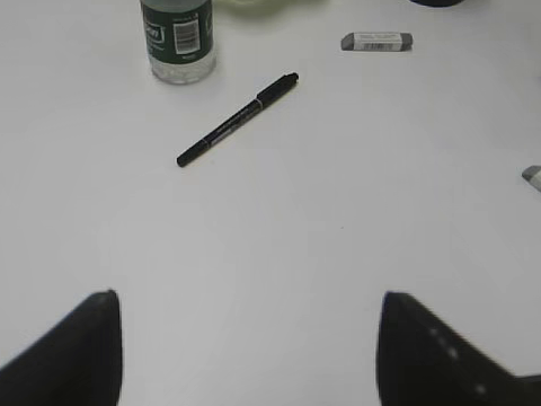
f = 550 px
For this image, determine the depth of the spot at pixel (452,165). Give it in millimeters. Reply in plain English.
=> The depth is 455 mm.
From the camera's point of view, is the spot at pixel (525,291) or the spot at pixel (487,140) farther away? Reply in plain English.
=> The spot at pixel (487,140) is further away.
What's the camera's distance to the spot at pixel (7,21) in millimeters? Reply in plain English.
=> I'd estimate 530 mm.
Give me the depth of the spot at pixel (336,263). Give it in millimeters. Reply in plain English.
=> The spot at pixel (336,263) sits about 399 mm away.
